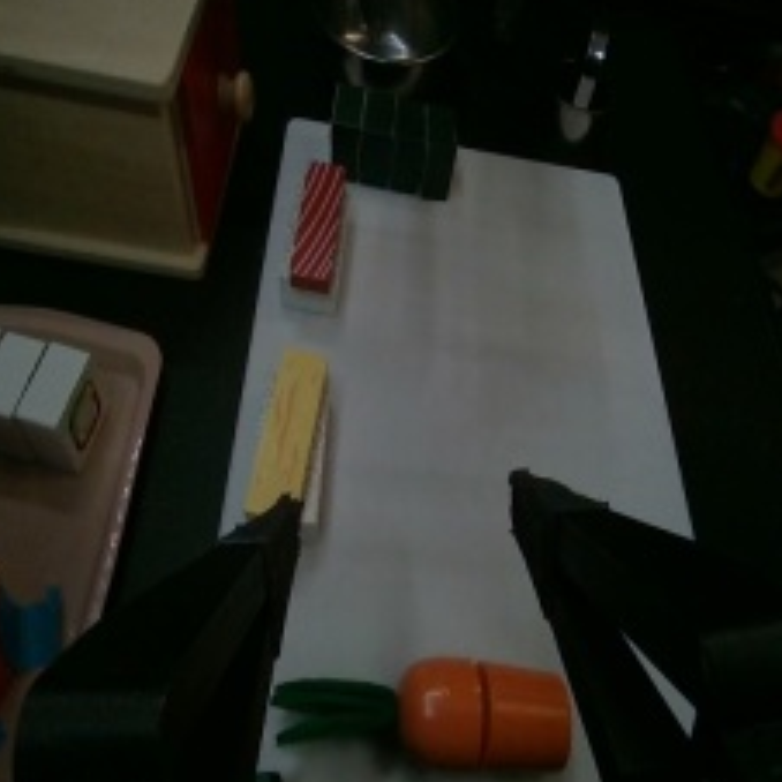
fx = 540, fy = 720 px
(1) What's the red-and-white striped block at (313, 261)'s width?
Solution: Maybe 2.4 cm.
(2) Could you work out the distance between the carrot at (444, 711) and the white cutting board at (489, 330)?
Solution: Roughly 18.7 cm in a straight line.
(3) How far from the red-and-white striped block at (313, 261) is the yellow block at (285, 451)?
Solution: 9.6 cm or so.
